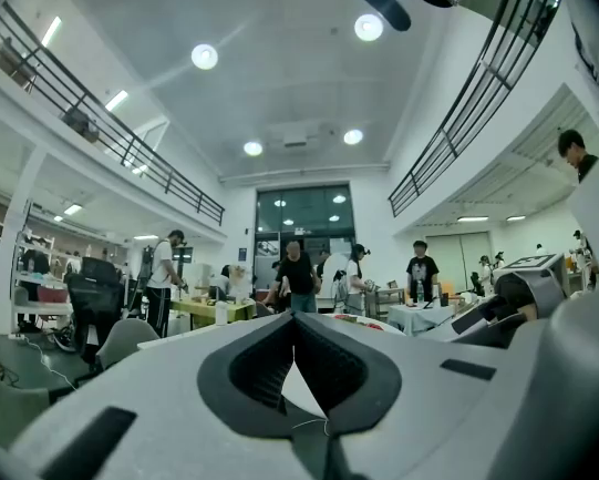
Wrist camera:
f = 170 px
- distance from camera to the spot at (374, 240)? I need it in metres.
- It's about 5.59 m away.
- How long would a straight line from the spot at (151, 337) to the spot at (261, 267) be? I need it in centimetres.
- Roughly 507 cm in a straight line.
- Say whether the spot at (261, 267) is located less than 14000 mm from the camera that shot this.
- yes
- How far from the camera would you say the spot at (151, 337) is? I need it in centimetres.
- Close to 83 cm.
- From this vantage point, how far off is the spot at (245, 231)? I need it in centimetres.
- Its depth is about 600 cm.
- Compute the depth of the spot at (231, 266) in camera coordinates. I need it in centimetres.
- Roughly 520 cm from the viewpoint.
